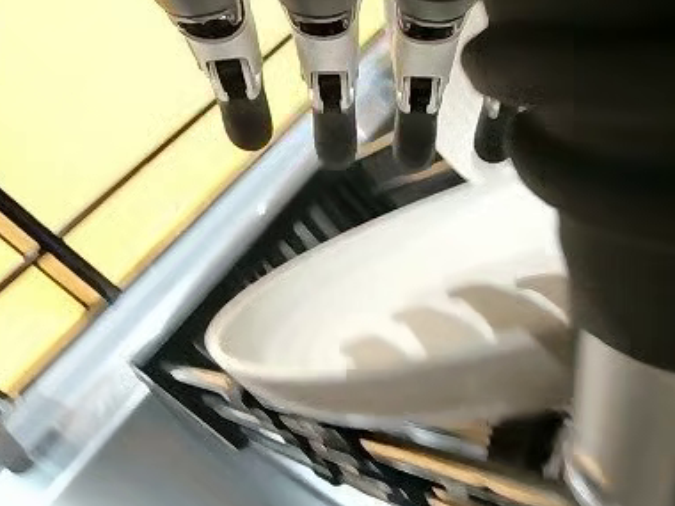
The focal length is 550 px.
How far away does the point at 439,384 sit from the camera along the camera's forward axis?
4.48 inches

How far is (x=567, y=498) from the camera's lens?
0.11 m

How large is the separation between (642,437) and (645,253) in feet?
0.10

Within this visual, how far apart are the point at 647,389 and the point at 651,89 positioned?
0.04m

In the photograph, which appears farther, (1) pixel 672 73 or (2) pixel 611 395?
(2) pixel 611 395

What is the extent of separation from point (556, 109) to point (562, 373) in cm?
6.3

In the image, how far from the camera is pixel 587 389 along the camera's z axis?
0.08 m

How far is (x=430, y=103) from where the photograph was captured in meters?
0.17

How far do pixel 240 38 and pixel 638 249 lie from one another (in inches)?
4.39

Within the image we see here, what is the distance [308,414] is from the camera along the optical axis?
146 millimetres

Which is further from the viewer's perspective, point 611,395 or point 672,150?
point 611,395

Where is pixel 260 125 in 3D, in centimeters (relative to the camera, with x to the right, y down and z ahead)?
(-2.3, -3.9, 17.1)

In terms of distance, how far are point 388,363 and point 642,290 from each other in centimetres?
6.6

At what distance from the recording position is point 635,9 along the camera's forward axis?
0.162 ft

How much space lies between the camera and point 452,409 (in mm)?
115

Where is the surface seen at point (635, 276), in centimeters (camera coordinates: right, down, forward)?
(3.3, 0.3, 6.2)

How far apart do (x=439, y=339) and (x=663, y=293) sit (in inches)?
3.46

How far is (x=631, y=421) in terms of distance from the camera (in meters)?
0.07

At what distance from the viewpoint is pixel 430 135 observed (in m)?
0.18

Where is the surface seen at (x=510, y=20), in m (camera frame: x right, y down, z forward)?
(0.018, -0.025, 0.059)
